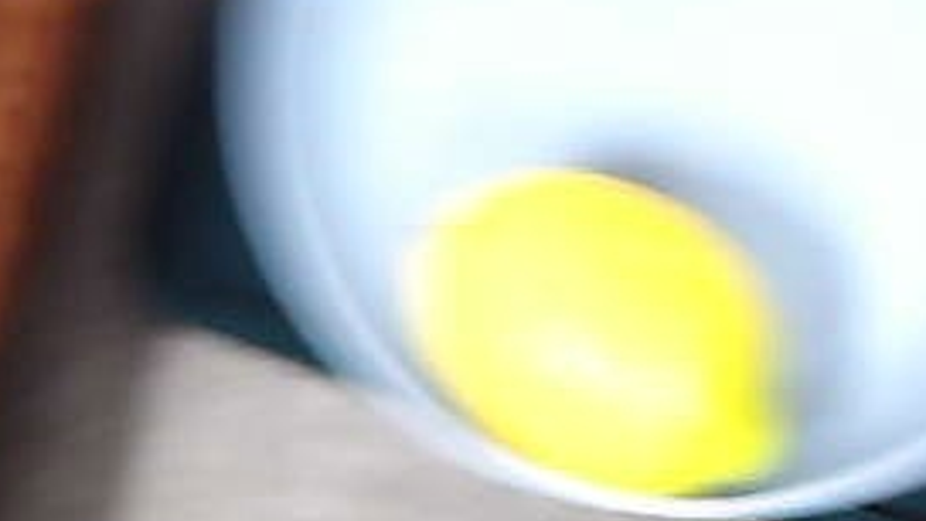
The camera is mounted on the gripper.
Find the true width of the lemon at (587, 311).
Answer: 6.9 cm or so.
